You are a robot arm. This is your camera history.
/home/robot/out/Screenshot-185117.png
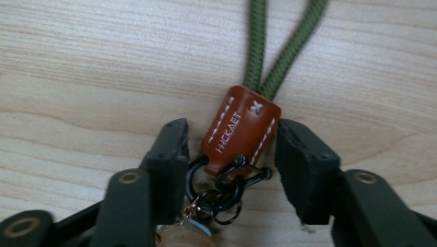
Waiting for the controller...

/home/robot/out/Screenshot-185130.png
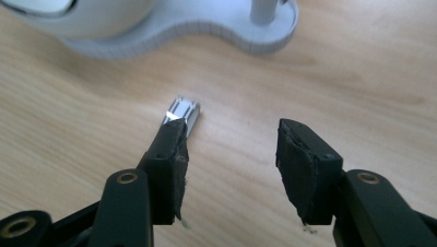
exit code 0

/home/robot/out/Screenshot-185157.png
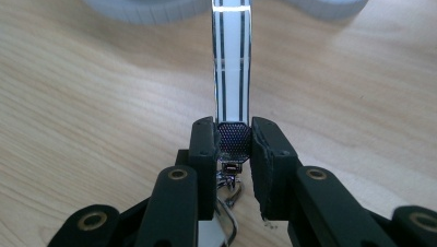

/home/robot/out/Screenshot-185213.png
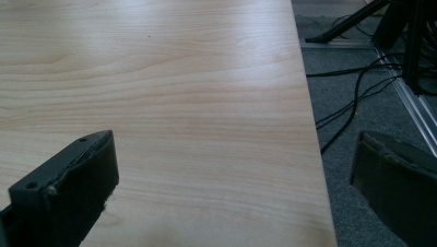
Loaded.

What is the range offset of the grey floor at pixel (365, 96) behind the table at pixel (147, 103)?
approx. 90.8 centimeters

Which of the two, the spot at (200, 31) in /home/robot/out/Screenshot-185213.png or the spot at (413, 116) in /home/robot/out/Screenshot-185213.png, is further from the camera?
the spot at (413, 116) in /home/robot/out/Screenshot-185213.png

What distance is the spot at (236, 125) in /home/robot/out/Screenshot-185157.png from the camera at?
approx. 9.9 centimeters

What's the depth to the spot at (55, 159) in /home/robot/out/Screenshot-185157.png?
approx. 15.1 centimeters

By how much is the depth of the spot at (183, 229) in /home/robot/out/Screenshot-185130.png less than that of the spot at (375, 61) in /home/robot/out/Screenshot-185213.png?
103.2 centimeters

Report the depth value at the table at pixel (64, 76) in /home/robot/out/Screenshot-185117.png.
approx. 10.4 centimeters

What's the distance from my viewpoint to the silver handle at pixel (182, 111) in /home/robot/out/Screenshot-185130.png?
approx. 17.4 centimeters

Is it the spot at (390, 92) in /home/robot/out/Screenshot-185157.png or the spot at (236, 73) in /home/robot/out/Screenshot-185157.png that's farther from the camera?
the spot at (390, 92) in /home/robot/out/Screenshot-185157.png

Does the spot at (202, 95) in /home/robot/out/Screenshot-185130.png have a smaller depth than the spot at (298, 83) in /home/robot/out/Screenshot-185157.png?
no

